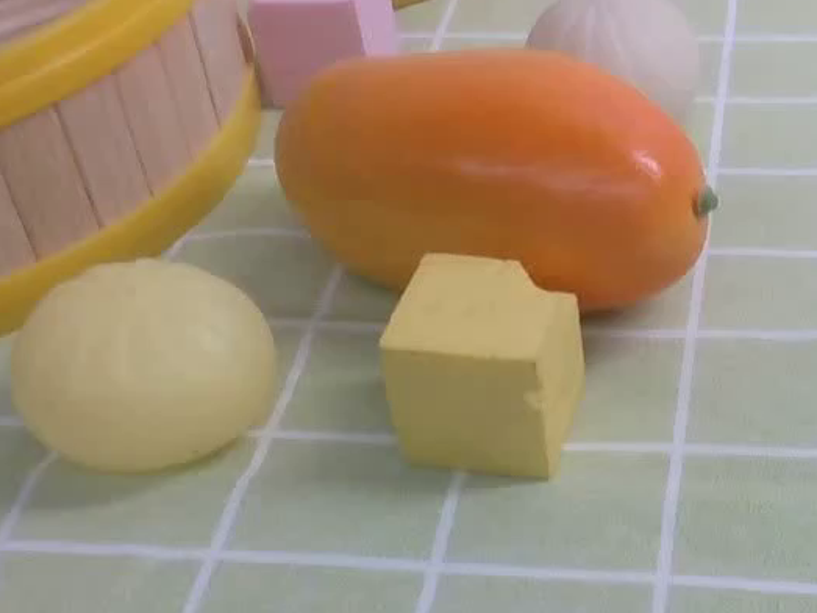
Operator: How wide must the gripper open to fit around the yellow bun? Measure in centimetres. Round it. Leave out the unit.
Robot: 6
Operator: What is the depth value of the yellow bun? Measure in centimetres. Round it. Leave out the unit.
Robot: 31
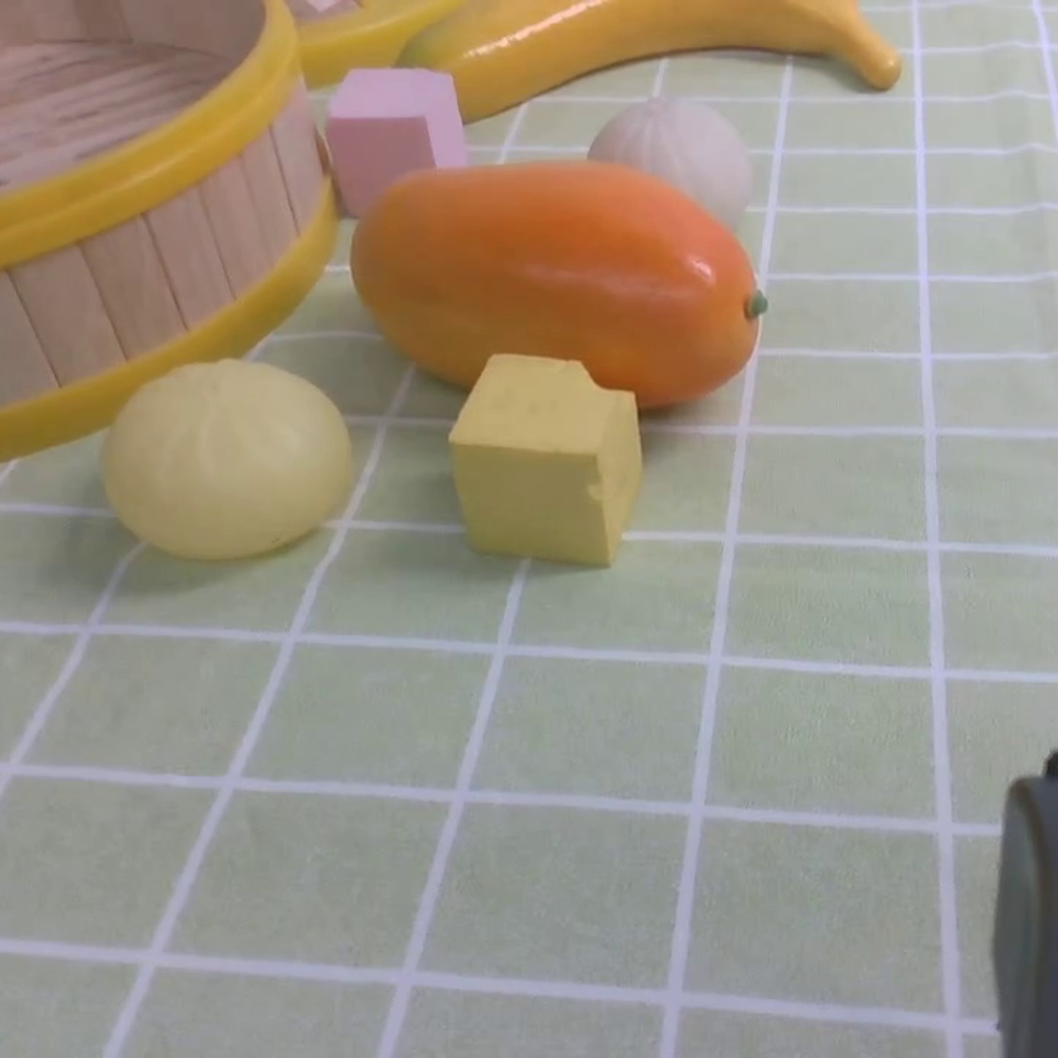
Operator: What is the depth value of the yellow bun? Measure in centimetres. Round it. Leave out the unit.
Robot: 31
